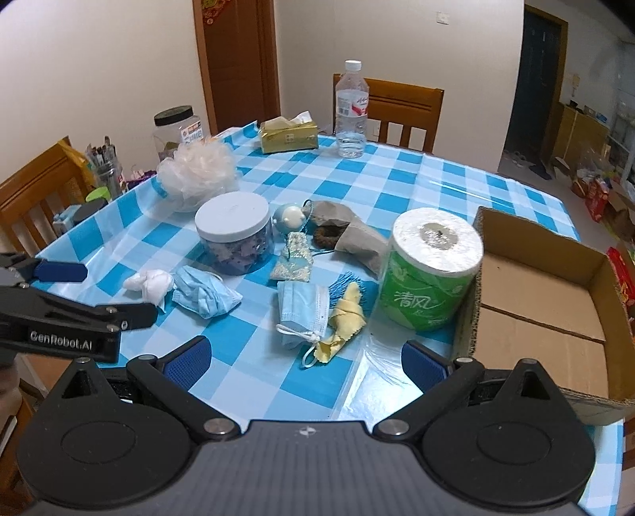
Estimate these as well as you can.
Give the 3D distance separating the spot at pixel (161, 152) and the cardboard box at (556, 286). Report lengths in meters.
Approx. 0.809 m
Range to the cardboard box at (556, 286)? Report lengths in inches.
Approx. 12.7 in
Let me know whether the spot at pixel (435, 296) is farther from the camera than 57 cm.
No
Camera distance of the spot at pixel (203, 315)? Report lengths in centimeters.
Approx. 31.3 cm
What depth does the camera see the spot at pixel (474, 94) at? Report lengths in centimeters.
Approx. 148.5 cm
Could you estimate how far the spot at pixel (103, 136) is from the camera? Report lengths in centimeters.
Approx. 92.1 cm
